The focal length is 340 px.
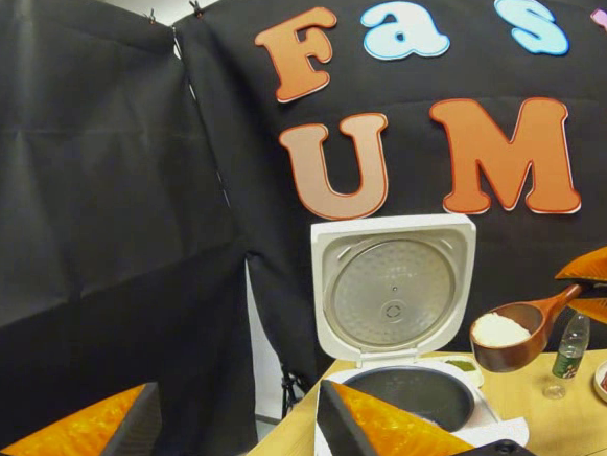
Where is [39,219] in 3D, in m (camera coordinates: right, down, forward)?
(-0.487, -0.029, 0.481)

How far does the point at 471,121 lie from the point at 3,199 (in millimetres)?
1020

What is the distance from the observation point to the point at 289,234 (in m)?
1.053

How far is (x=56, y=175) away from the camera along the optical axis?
538mm

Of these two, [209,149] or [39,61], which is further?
[209,149]

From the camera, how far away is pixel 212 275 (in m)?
0.935

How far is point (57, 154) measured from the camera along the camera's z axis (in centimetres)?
54.7

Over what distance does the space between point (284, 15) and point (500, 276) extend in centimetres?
106.3

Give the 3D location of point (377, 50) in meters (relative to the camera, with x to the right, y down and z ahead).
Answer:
(0.233, -0.548, 0.790)

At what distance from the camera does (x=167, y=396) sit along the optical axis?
2.476 feet

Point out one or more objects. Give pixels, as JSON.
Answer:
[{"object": "cooker", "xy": [429, 395]}, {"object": "spoon", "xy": [508, 333]}]

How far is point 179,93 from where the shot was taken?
38.69 inches

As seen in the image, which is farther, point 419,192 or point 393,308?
point 419,192

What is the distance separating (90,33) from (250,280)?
1049 mm

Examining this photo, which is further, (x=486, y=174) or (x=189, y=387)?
(x=189, y=387)

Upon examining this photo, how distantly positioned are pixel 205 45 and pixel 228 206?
27.60 inches

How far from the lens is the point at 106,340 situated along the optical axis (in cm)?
57.7

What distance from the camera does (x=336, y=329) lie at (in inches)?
19.05
